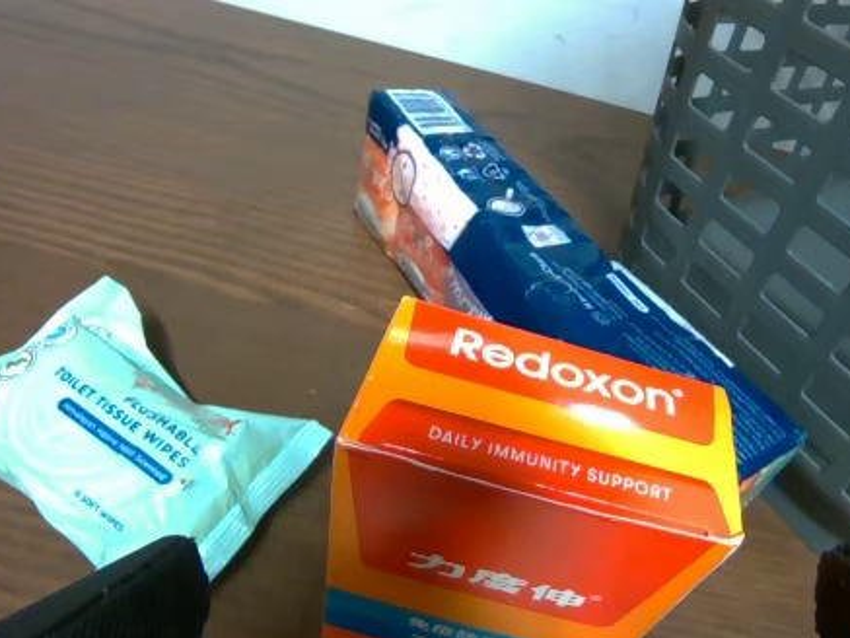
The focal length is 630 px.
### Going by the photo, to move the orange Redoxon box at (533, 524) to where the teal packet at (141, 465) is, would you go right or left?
Left.

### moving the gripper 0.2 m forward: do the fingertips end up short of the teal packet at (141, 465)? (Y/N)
N.

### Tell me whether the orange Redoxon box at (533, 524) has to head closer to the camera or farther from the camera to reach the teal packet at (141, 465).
Farther.

